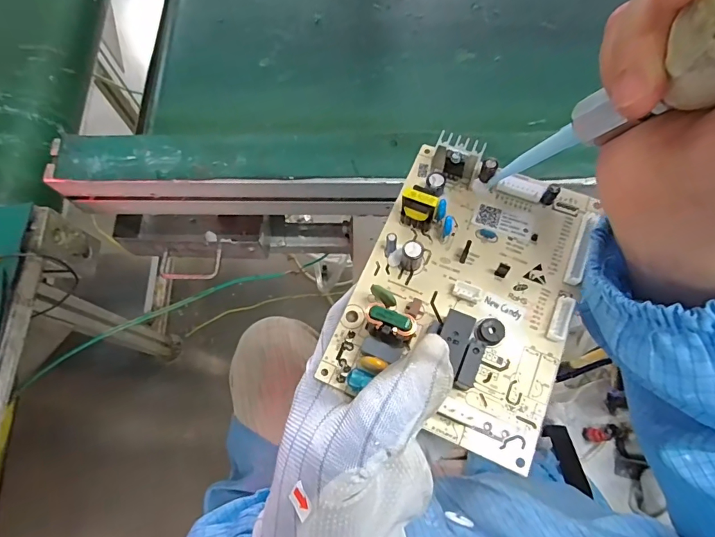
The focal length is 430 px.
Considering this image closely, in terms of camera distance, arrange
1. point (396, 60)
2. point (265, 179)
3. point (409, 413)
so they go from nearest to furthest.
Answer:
point (409, 413) < point (265, 179) < point (396, 60)

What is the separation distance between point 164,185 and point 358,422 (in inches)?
10.99

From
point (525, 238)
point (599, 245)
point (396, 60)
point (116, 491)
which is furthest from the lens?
point (116, 491)

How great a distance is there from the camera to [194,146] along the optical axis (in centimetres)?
35.6

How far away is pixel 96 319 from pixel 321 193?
560mm

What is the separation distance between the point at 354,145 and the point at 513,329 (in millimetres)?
217

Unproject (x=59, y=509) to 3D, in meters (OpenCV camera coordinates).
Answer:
(-0.773, 0.623, 1.112)

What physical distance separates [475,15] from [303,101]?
0.639ft

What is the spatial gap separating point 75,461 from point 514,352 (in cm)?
137.6

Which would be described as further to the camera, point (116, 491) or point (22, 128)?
point (116, 491)

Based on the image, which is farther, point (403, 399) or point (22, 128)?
point (22, 128)

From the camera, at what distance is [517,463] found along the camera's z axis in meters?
0.182

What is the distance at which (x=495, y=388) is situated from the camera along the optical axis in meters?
0.193

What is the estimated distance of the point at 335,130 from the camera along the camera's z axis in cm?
36.2

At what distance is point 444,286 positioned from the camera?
21.2 cm

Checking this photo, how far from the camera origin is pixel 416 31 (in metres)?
0.412

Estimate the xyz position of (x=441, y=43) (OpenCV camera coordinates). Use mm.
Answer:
(80, -214, 408)

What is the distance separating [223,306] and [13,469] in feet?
2.035

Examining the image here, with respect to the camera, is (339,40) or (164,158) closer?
(164,158)

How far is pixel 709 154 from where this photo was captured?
0.122 metres

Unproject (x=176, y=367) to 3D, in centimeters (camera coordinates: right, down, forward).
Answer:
(-45.1, 24.8, 107.2)

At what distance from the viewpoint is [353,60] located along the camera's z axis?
392 millimetres

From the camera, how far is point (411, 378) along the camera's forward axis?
16.8 cm
